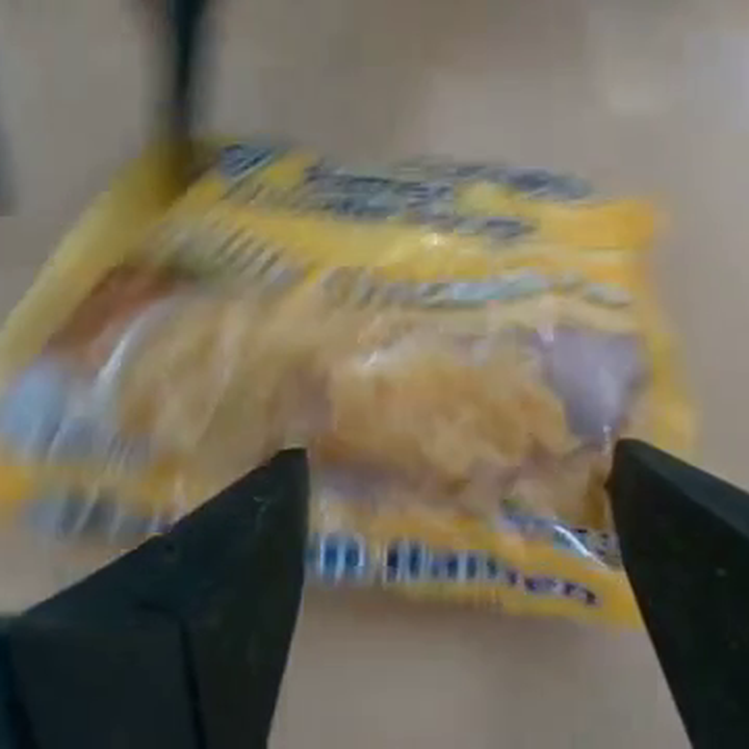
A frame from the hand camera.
lateral/vertical alignment correction for the yellow Maruchan packet @ (390, 315)
left: 10 millimeters, then up: 19 millimeters

From the camera, how far is the yellow Maruchan packet @ (390, 315)?
135 millimeters

